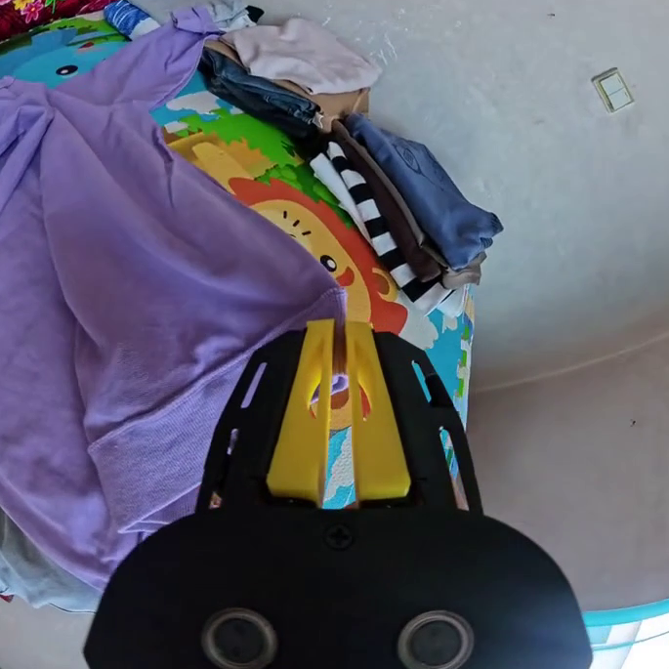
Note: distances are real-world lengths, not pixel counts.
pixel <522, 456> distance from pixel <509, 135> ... 146.2 cm
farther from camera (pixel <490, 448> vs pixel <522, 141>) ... pixel <490, 448>
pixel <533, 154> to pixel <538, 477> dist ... 139.7 cm
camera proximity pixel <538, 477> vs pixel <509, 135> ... pixel <509, 135>
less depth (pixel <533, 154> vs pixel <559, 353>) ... pixel <533, 154>
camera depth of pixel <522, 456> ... 117.7 cm
